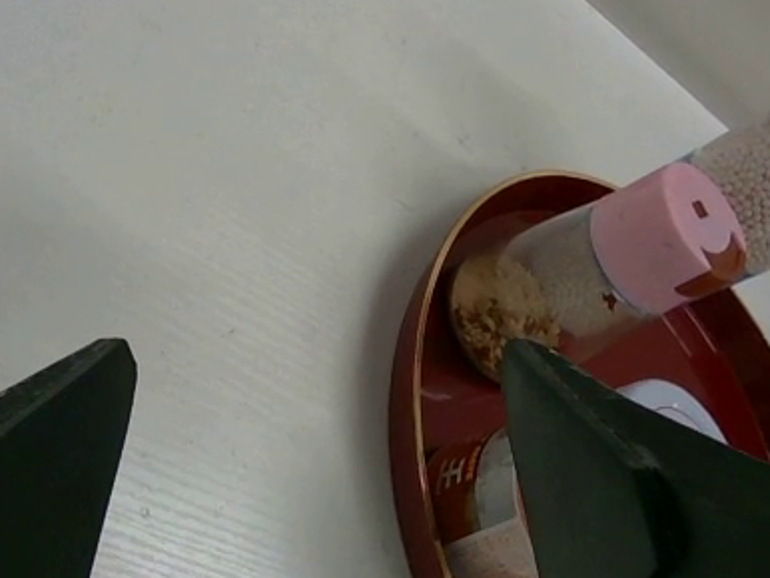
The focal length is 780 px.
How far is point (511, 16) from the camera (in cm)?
47.9
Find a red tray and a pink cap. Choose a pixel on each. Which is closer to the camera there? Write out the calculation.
Red tray: at (705, 347), depth ≈ 45.5 cm
Pink cap: at (669, 244), depth ≈ 26.1 cm
Comparison: 26.1 < 45.5
Closer to the camera: pink cap
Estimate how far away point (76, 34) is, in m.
0.287
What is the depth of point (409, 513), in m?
0.273
